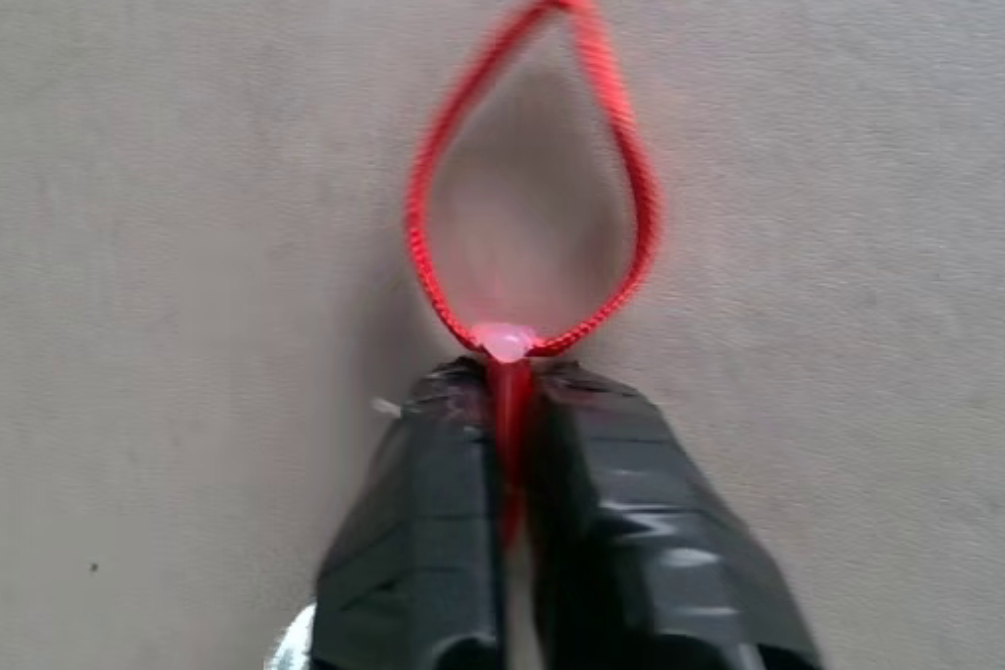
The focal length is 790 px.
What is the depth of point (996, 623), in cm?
9.2
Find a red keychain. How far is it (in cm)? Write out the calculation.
Location: (508, 343)
Opposite edges: (429, 298), (658, 222)
Apparent size = sqrt((658 - 429)^2 + (298 - 222)^2) = 241 px
Physical size: about 3.1 cm
Distance from the camera = focal length * physical size / apparent size = 790 * 3.1 / 241 = 10.2 cm
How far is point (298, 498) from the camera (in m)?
0.111
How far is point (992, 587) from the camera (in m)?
0.092
